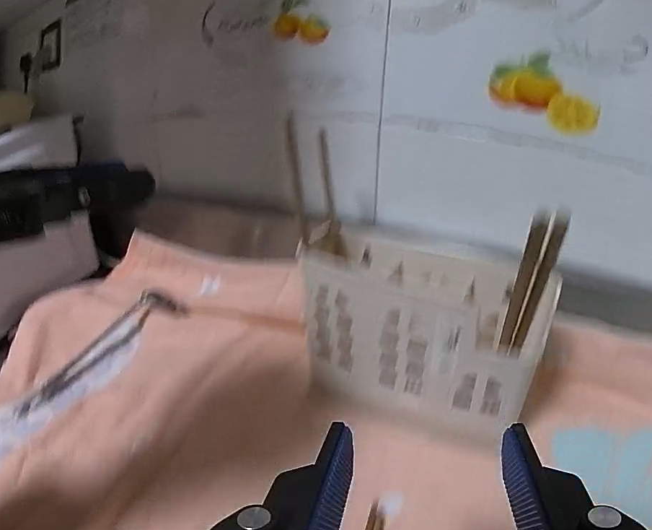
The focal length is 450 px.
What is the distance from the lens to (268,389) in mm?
405

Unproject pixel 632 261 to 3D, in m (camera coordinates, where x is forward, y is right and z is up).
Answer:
(0.339, 0.279, 0.011)

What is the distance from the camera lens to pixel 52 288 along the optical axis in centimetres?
55.8

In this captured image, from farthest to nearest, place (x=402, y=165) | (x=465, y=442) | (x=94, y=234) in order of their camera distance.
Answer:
1. (x=94, y=234)
2. (x=402, y=165)
3. (x=465, y=442)

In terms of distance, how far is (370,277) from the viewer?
0.305m

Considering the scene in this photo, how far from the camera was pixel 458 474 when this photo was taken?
0.307 metres

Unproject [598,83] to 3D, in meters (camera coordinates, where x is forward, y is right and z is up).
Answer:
(0.299, 0.216, 0.162)

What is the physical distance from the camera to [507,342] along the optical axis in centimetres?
26.9

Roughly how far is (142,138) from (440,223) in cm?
43.5

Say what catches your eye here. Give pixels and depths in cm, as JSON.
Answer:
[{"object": "caddy", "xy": [425, 339], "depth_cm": 30.1}, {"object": "thin metal utensil", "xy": [53, 386], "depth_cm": 41.1}]

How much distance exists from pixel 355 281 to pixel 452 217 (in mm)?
155

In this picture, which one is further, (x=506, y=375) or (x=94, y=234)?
(x=94, y=234)

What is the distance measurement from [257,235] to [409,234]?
0.580 feet

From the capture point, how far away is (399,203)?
1.440 feet

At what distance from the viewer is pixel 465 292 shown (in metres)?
0.336

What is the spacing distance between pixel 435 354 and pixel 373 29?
0.300m

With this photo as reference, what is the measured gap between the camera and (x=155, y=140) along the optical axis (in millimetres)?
573

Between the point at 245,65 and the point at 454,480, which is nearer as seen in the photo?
the point at 454,480
